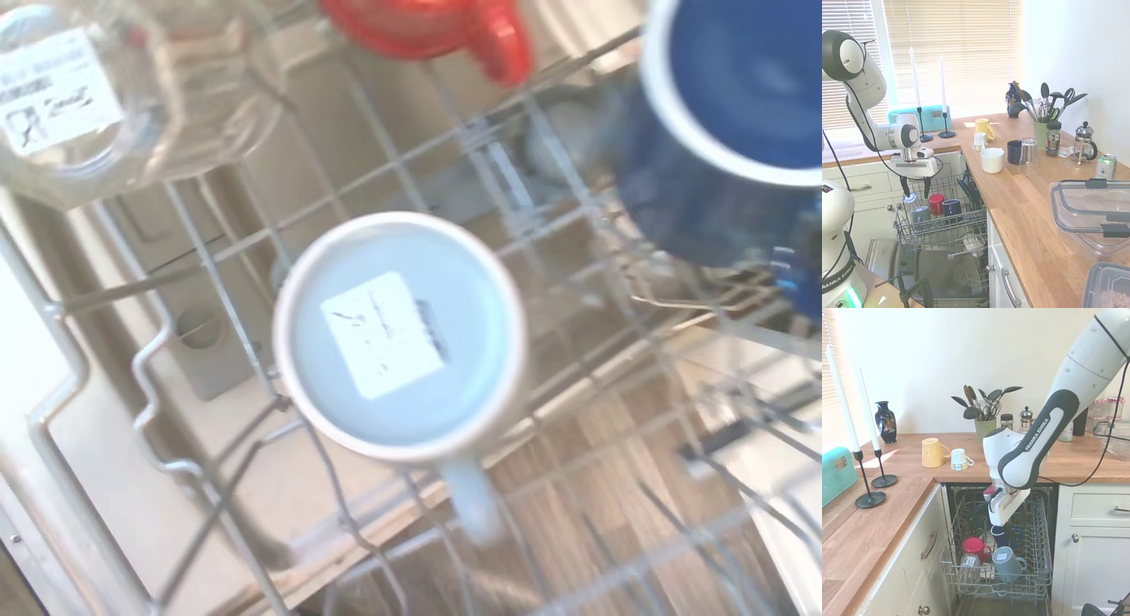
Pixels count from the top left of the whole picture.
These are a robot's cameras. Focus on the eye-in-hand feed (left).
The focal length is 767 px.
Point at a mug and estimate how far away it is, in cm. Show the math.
Position in the image: (398, 338)
Opposite edges: (297, 261), (515, 418)
Span in pixels = sqrt((515 - 297)**2 + (418 - 261)**2) = 269 px
Physical span ~ 8.5 cm
Distance = focal length * physical span / span in pixels = 767 * 8.5 / 269 = 24.2 cm
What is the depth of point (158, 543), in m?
0.553
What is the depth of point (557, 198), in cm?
35.2
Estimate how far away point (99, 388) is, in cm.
53.9
